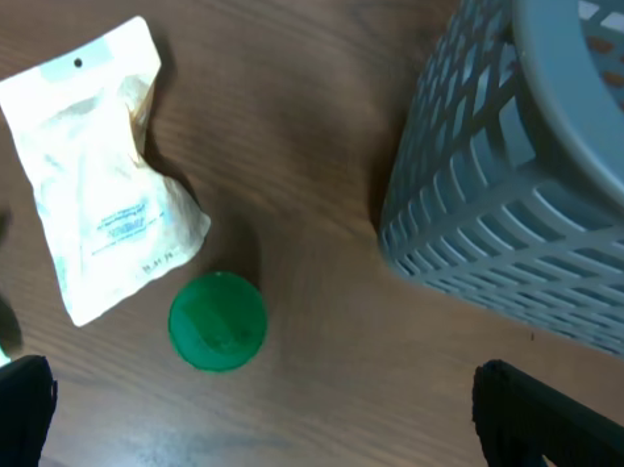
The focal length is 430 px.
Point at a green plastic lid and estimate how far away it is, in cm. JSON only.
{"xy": [216, 317], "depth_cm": 28.0}
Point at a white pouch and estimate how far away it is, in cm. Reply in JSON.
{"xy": [125, 224], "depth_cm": 33.4}
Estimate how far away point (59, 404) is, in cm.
32.9
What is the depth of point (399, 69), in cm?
45.3
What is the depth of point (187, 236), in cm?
34.8
